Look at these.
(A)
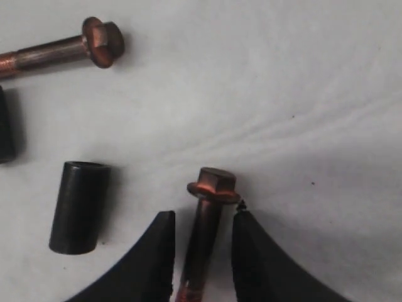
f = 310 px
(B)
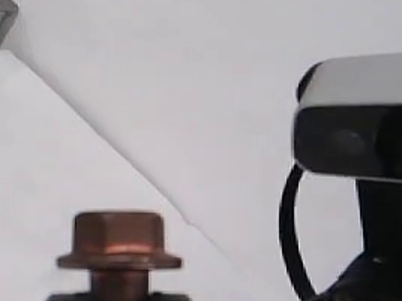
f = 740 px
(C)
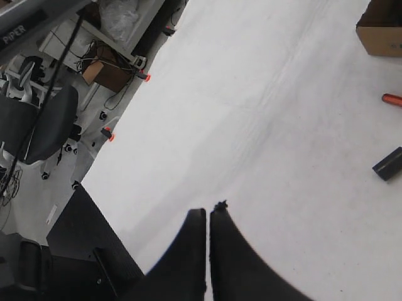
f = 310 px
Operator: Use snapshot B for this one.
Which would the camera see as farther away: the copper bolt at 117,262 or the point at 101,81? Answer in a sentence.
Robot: Of the pair the copper bolt at 117,262 and the point at 101,81, the one farther out is the point at 101,81.
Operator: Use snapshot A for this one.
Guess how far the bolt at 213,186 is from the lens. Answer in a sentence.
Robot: Seen from the camera, the bolt at 213,186 lies at a depth of 10.9 centimeters.
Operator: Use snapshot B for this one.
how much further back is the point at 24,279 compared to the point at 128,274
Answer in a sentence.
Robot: With the point at 128,274 set to zero depth, the point at 24,279 sits at 50.6 centimeters.
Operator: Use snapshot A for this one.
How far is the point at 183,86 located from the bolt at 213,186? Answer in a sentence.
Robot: Measured point to point, the point at 183,86 and the bolt at 213,186 are 4.7 centimeters apart.
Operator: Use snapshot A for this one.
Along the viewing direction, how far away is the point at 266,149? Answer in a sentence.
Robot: The distance from the camera to the point at 266,149 is 12.5 centimeters.
